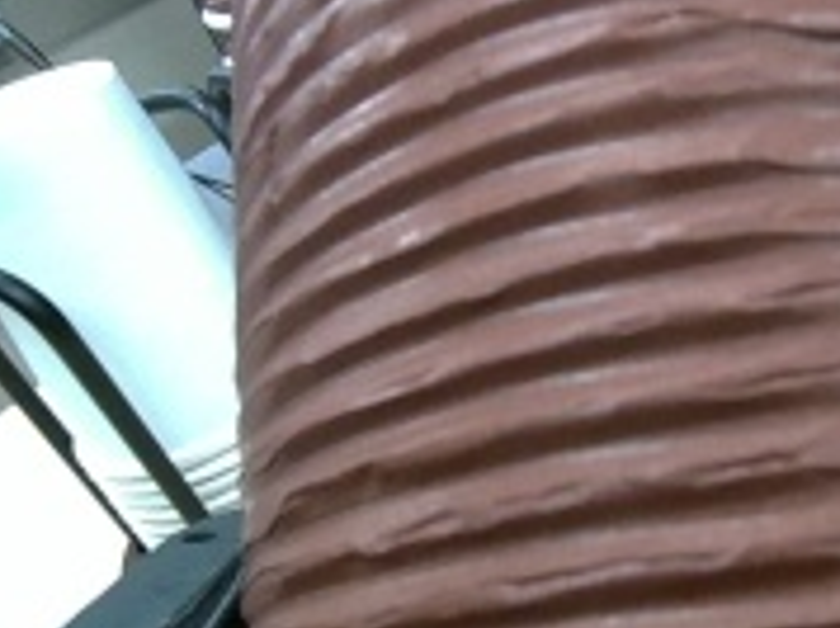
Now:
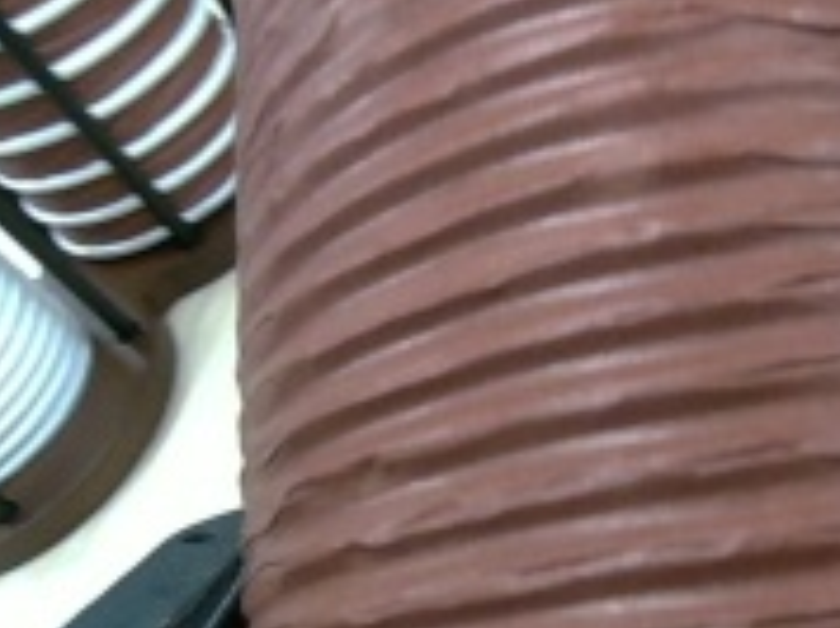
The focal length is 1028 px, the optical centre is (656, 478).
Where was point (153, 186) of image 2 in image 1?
hidden
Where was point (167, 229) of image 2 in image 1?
hidden
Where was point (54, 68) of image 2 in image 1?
hidden
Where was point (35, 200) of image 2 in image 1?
hidden
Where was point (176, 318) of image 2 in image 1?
hidden
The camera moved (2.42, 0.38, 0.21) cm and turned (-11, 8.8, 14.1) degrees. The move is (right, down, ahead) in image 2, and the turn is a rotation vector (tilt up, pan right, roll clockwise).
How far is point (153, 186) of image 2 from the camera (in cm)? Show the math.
Match in image 1: hidden, so can't triangulate
Estimated depth ≈ 30.8 cm
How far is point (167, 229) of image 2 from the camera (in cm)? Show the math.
Match in image 1: hidden, so can't triangulate
Estimated depth ≈ 31.8 cm
